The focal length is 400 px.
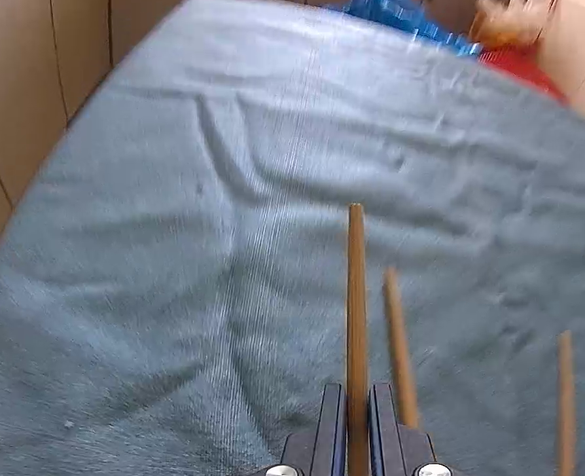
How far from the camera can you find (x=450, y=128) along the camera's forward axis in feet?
1.082

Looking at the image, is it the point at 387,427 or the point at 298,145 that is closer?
the point at 387,427

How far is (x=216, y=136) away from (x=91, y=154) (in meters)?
0.086

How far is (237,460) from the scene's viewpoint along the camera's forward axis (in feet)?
0.489

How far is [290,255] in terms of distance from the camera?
0.712 ft

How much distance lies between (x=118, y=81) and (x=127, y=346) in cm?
22.2

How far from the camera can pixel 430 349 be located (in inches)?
7.75

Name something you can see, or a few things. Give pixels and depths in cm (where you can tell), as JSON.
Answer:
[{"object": "wooden chopstick", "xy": [357, 300]}, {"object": "blue towel", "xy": [230, 183], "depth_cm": 24.0}]

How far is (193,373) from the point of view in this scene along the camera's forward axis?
16.9cm

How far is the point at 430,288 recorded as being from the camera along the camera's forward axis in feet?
0.724

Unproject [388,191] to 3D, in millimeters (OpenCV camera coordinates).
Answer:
(63, -32, 262)

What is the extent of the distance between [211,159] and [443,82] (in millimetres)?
272

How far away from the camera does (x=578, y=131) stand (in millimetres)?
420

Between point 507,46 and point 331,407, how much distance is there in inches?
48.53

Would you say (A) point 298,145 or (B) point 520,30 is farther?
(B) point 520,30

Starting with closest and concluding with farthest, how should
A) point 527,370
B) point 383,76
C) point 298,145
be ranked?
point 527,370 → point 298,145 → point 383,76

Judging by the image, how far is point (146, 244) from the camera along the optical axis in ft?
0.672

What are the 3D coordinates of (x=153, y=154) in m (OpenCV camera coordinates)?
(-0.090, -0.055, 0.245)
